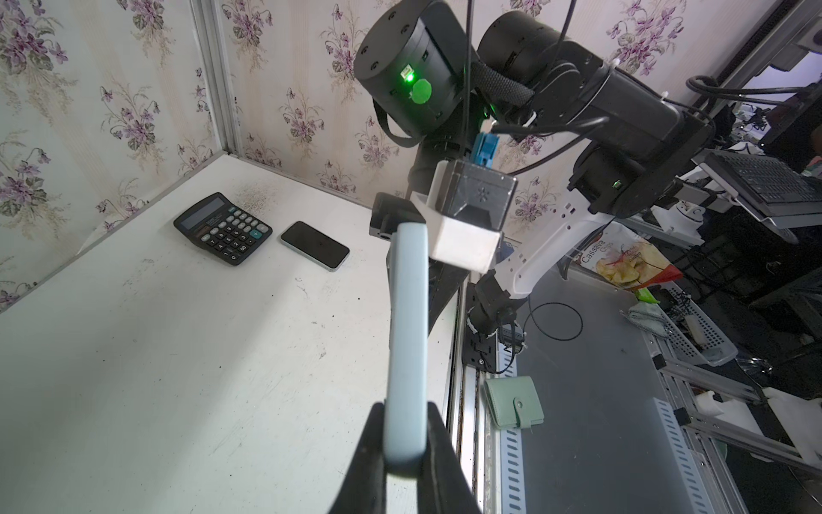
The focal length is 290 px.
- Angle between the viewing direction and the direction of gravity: 44°
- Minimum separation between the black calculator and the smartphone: 0.8 in
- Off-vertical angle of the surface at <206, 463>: 90°
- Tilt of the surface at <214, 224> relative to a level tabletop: 9°
